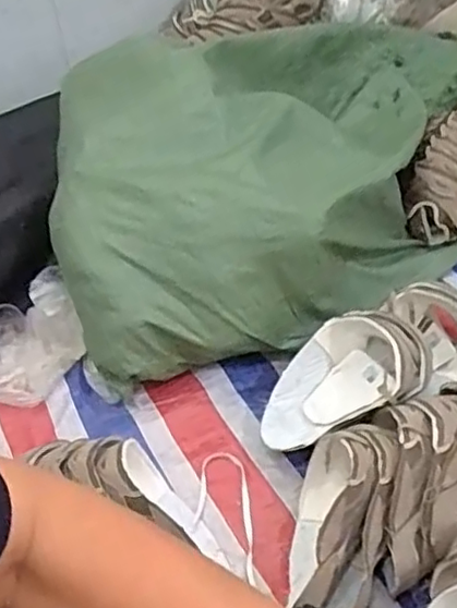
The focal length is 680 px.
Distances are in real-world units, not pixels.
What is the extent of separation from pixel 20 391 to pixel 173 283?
31.2 centimetres

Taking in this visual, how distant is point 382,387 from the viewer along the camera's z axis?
954 mm

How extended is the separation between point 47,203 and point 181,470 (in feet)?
1.633

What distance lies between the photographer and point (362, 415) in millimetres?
910

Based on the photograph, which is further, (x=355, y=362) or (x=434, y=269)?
(x=434, y=269)

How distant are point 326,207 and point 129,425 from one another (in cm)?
45.5

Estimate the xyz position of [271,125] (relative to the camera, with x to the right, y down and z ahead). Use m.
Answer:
(0.068, -0.284, 1.098)

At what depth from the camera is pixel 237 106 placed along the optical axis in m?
1.098

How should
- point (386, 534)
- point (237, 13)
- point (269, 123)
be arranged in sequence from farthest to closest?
point (237, 13) > point (269, 123) > point (386, 534)

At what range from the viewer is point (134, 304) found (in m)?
1.018

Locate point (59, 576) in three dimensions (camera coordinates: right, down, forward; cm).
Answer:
(-8.2, 13.3, 32.5)

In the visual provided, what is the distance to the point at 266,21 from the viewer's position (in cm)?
142.5

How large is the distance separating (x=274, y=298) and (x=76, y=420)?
14.77 inches

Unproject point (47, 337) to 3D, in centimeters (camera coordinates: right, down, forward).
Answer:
(-30.6, 5.6, 114.4)

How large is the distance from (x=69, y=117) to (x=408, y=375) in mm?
679

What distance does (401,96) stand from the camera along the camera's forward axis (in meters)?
1.421

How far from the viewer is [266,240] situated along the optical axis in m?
0.991

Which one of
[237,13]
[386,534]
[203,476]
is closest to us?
[386,534]

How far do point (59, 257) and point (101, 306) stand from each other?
0.386 feet

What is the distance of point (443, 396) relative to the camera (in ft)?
3.016

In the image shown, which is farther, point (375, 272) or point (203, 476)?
point (375, 272)

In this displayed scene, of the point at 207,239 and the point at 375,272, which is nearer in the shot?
the point at 207,239

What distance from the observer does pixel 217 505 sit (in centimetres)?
95.4
